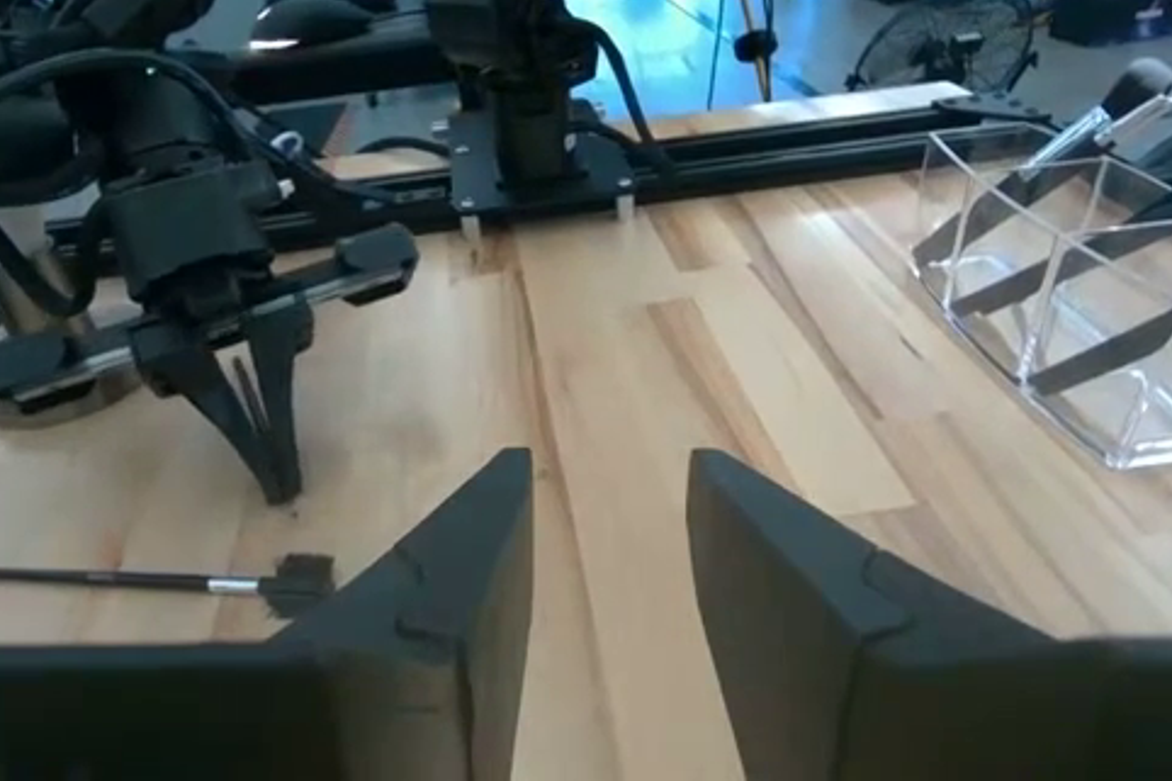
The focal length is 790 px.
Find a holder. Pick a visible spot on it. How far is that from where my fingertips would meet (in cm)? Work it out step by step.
Where the fingertips would meet: at (619, 482), depth ≈ 10.9 cm
Holder: at (1151, 395), depth ≈ 34.0 cm
Ahead = object depth − fingertip depth = 34.0 − 10.9 = 23.1 cm
Right of the fingertips ≈ 25.4 cm
Down from the fingertips ≈ 0.2 cm
Total distance = √(ahead² + right² + down²) = √(23.1² + 25.4² + 0.2²) = 34.3 cm
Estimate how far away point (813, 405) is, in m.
0.363
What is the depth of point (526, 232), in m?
0.540
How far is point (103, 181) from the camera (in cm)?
33.3
